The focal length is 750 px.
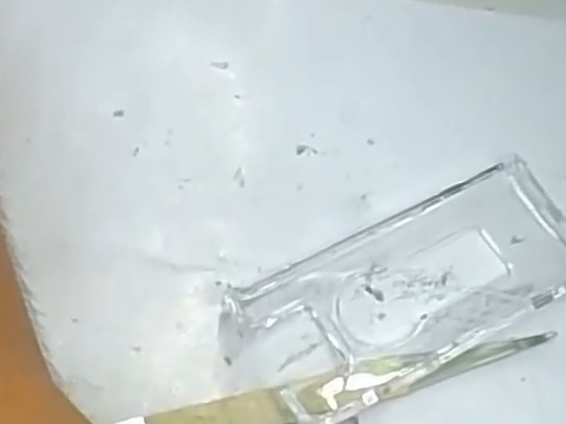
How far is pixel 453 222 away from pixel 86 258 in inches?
4.41

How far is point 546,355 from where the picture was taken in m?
0.22

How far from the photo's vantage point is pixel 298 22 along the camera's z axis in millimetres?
264

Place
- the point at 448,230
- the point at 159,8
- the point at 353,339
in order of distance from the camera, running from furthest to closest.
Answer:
the point at 159,8, the point at 448,230, the point at 353,339

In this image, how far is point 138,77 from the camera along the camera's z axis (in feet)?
0.80

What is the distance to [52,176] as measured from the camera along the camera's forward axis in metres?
0.23

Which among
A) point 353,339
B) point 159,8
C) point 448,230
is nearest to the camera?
point 353,339

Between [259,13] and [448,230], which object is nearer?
[448,230]

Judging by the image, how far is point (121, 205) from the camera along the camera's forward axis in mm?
224

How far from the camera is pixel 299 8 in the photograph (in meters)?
0.27

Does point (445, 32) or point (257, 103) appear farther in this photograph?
point (445, 32)

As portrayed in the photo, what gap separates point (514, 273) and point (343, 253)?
0.169 feet

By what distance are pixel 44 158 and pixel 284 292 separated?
0.284 feet

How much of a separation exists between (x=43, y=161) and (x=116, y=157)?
2.3 cm

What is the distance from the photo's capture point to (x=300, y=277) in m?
0.22

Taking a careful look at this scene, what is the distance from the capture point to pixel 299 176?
0.24 metres

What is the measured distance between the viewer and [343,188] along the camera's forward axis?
0.786 ft

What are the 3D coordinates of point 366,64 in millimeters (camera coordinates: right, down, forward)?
(28, -51, 262)

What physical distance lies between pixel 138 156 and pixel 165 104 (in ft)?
0.07

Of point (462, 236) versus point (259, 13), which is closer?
point (462, 236)

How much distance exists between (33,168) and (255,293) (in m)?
0.08

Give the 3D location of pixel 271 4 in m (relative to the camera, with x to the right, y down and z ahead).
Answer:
(-0.004, -0.074, 0.268)

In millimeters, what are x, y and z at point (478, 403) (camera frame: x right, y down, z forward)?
(53, 52, 211)
